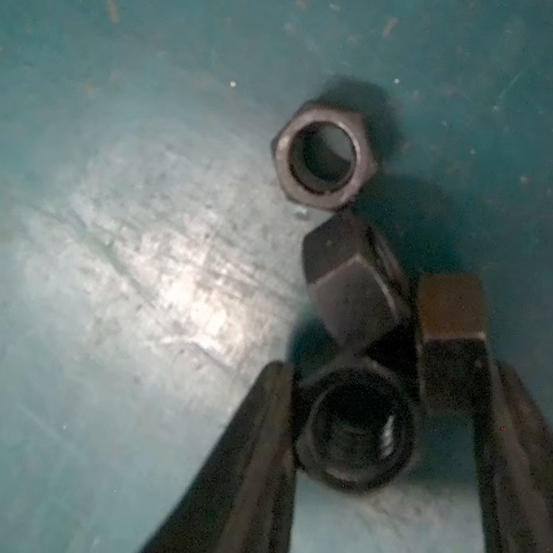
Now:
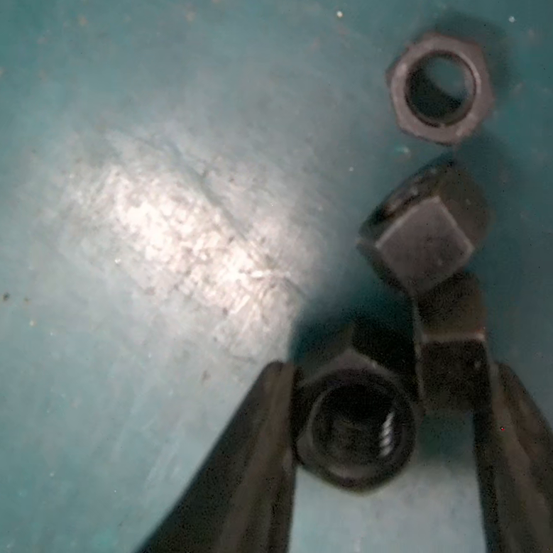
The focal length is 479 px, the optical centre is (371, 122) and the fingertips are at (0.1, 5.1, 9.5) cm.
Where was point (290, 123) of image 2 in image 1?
[190, 190]
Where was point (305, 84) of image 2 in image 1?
[203, 152]
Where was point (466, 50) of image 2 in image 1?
[344, 119]
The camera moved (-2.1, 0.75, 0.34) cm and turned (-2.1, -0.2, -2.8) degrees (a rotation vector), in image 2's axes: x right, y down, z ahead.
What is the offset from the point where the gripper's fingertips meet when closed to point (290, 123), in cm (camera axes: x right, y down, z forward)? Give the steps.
Match in image 1: (190, 190)
Lens distortion: small
Without the rotation = (190, 190) rotated by (2.1, 0.2, 2.8) degrees = (190, 163)
Parallax in x = 190 - 290 = -100 px
Pixels from centre = 190 - 371 = -181 px
Depth = (focal length × move right - pixels from centre × move ahead) / parallax = (479 × (-2.1) - (-181) × 0.34) / (-100) = (-1005.9 - (-61.54)) / (-100) = -944.36 / (-100) = 9.4 cm
Right of the camera = (x - centre x) × depth / focal length = (290 - 371) × 9.4 / 479 = -1.6 cm
Down from the camera = (y - centre y) × depth / focal length = (123 - 122) × 9.4 / 479 = 0.0 cm
Offset = (right, down, depth) - fingertips = (-1.6, 0.0, 9.4) - (0.1, 5.1, 9.5) = (-1.7, -5.1, -0.1) cm
Between the fingers? no
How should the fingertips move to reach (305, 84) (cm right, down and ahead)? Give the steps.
Match in image 1: (203, 152)
Lens distortion: small
Without the rotation = (203, 152) rotated by (2.1, 0.2, 2.8) degrees = (204, 126)
Parallax in x = 204 - 305 = -101 px
Pixels from centre = 204 - 371 = -167 px
Depth = (focal length × move right - pixels from centre × move ahead) / parallax = (479 × (-2.1) - (-167) × 0.34) / (-101) = (-1005.9 - (-56.78)) / (-101) = -949.12 / (-101) = 9.4 cm
Right of the camera = (x - centre x) × depth / focal length = (305 - 371) × 9.4 / 479 = -1.3 cm
Down from the camera = (y - centre y) × depth / focal length = (84 - 122) × 9.4 / 479 = -0.7 cm
Offset = (right, down, depth) - fingertips = (-1.3, -0.7, 9.4) - (0.1, 5.1, 9.5) = (-1.4, -5.8, -0.1) cm
Between the fingers? no
